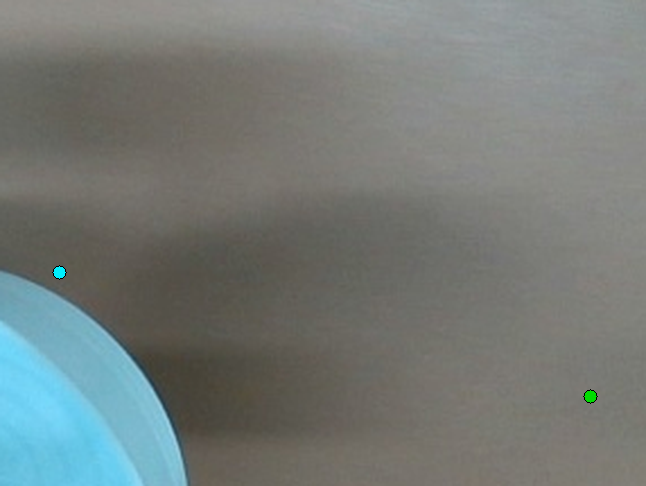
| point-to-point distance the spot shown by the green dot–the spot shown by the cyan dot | 6.4 inches |
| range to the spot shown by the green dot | 10.6 inches |
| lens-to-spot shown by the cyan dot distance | 10.1 inches |
